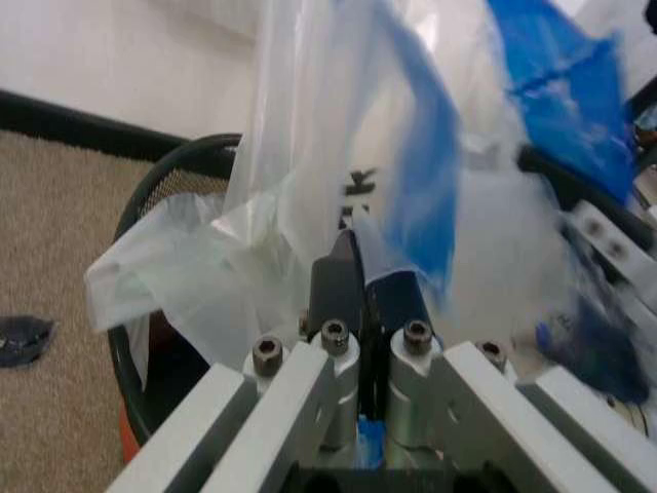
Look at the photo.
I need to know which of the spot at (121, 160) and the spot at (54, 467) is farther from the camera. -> The spot at (121, 160)
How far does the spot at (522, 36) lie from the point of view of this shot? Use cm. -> 16.8 centimetres
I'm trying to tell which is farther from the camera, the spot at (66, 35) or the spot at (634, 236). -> The spot at (66, 35)
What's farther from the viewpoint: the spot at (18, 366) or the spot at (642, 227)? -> The spot at (18, 366)
